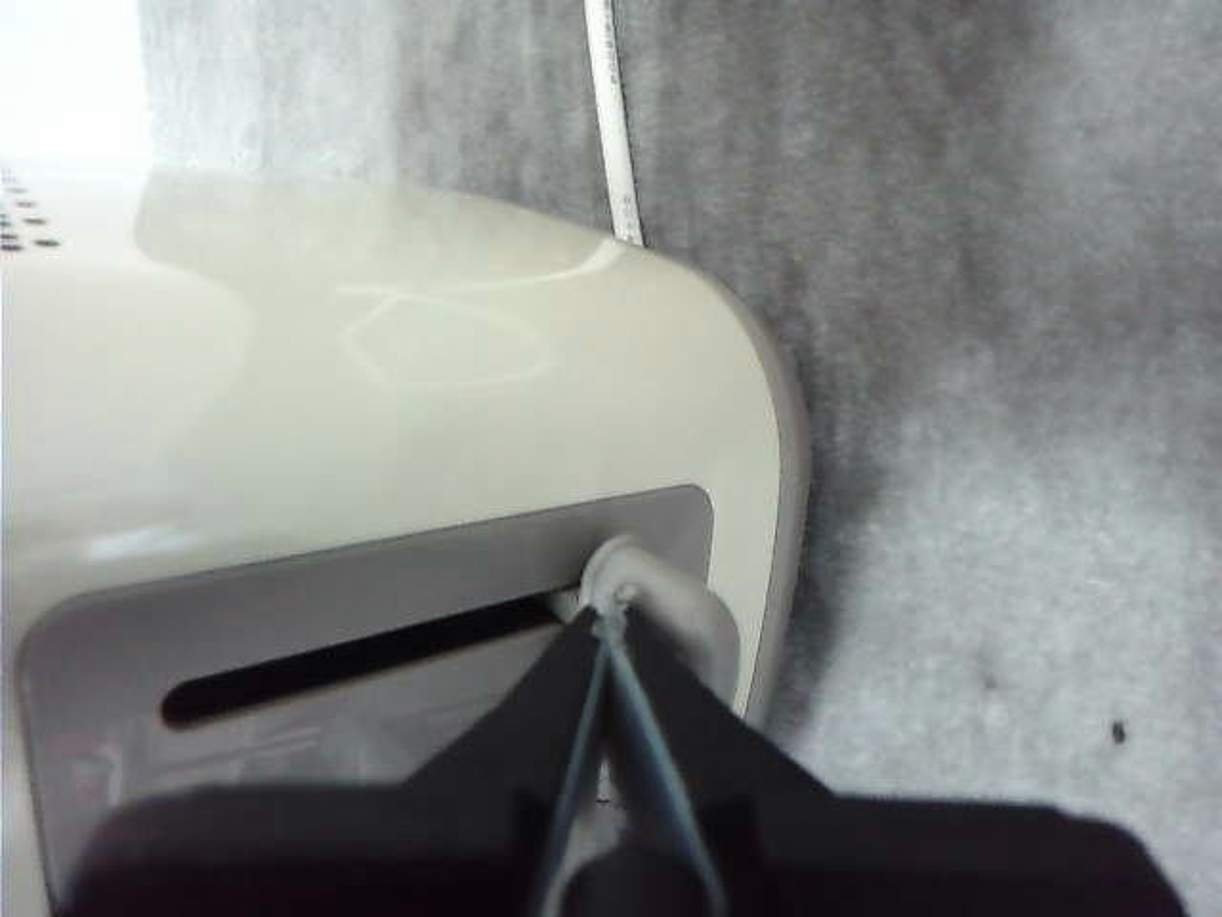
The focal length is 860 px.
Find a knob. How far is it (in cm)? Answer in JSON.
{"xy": [640, 585], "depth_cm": 13.9}
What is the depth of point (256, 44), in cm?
50.4
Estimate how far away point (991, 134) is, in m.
0.154
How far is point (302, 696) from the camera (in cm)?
12.3
